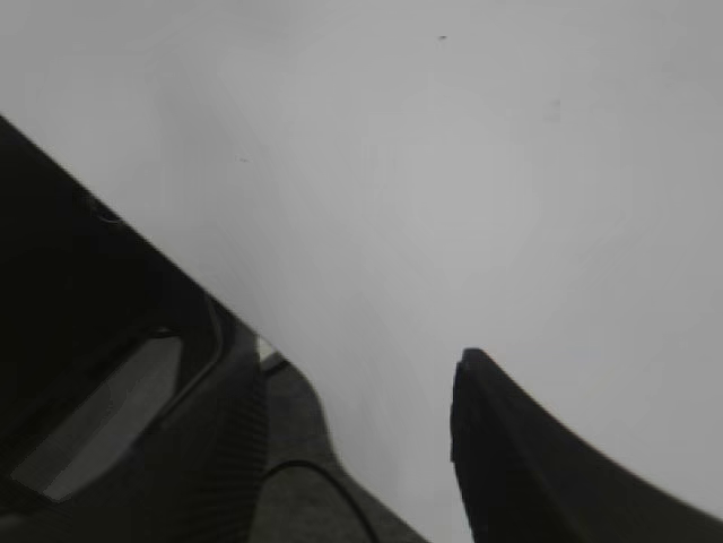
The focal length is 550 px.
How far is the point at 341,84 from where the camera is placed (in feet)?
0.859

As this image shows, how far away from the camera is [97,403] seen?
65.0 cm

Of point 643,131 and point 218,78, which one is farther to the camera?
point 643,131

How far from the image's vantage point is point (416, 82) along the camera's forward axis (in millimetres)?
269

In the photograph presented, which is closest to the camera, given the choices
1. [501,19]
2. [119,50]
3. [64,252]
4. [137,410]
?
[119,50]

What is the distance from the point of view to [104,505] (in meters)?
0.068

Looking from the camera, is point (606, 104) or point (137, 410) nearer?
point (606, 104)

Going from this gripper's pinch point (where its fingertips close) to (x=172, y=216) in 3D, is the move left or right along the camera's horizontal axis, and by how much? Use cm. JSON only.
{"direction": "left", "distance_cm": 8.7}

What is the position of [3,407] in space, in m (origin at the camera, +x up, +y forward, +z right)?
(-0.137, 0.484, -0.312)

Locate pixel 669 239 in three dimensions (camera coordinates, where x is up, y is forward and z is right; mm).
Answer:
(6, 308, 169)

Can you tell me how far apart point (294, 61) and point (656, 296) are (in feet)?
0.762

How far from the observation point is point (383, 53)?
264 millimetres

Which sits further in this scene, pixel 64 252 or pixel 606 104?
pixel 64 252

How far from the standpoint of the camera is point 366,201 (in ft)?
0.893

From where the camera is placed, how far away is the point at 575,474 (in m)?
0.073

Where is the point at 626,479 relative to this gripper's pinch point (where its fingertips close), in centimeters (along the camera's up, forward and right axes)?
(-0.4, -4.9, 3.5)

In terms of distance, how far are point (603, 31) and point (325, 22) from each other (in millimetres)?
143

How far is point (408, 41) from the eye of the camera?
26.5 centimetres

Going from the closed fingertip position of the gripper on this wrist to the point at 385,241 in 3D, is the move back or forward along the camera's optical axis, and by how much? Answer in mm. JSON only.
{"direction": "forward", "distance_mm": 156}

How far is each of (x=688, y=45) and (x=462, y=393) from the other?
27.8 centimetres

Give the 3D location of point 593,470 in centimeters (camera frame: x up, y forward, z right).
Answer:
(-2.9, 7.4, 3.0)

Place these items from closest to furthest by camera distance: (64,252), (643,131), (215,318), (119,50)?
(119,50)
(643,131)
(64,252)
(215,318)

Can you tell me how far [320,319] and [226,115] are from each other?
10.7 cm

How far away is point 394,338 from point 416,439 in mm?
57

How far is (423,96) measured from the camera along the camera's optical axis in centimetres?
27.1

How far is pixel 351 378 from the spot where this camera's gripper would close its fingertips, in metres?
0.167

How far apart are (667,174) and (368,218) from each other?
0.167m
